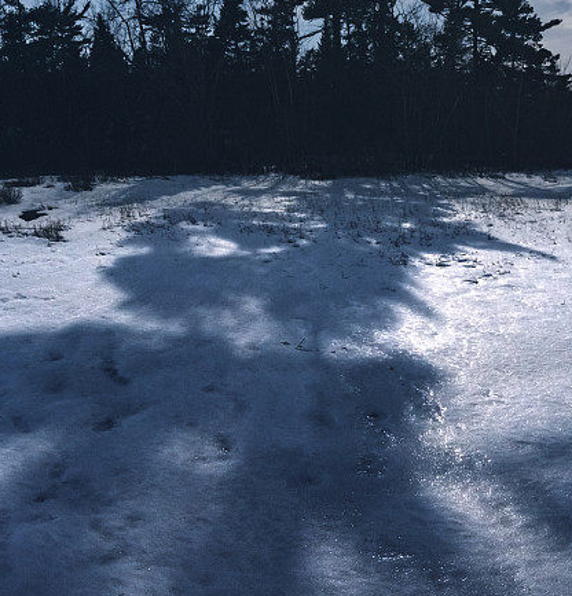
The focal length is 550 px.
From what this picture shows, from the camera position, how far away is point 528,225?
10519mm

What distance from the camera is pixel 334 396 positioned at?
4187 millimetres

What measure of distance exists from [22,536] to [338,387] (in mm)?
2202

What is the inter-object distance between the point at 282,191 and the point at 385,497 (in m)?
13.9

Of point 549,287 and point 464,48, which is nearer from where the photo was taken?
point 549,287

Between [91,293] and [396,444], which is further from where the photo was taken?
[91,293]

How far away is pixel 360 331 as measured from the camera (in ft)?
17.2

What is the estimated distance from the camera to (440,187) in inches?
702

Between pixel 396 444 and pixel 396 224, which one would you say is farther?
pixel 396 224

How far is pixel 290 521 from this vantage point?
117 inches

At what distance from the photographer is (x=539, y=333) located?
4959mm

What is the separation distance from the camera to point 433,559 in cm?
263

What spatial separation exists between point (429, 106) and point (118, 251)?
21.2m

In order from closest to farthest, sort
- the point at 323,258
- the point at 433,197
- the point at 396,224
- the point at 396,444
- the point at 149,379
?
the point at 396,444, the point at 149,379, the point at 323,258, the point at 396,224, the point at 433,197

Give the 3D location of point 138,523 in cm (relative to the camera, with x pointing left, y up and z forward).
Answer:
(71, -110, 297)

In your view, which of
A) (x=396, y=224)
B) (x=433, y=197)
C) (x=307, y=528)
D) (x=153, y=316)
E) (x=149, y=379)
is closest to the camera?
(x=307, y=528)

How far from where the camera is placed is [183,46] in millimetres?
23641

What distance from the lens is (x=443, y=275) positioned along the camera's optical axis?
695cm

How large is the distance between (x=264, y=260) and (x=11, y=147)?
20.3 metres

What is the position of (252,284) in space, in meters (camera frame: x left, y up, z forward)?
(0.37, 0.18, 6.58)

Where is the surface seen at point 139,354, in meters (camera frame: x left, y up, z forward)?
(1.19, -0.45, 4.81)

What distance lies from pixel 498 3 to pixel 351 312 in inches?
1295

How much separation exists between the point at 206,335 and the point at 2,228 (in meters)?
6.82
